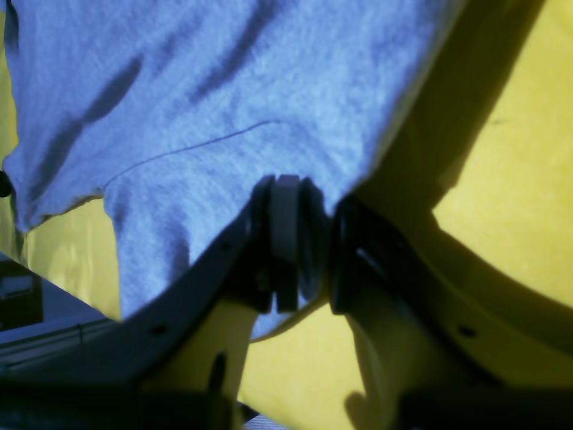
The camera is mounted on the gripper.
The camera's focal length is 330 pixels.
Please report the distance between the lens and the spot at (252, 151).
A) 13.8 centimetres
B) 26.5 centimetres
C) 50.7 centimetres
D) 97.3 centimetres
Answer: A
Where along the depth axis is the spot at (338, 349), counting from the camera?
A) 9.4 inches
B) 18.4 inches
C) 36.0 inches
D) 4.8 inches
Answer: D
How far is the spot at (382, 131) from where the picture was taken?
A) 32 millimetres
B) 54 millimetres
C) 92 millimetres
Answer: C
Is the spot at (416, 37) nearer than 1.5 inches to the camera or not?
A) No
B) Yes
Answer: A
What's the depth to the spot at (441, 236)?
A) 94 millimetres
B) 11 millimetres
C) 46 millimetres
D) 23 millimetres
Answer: A
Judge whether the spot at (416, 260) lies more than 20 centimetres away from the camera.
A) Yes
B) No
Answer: B
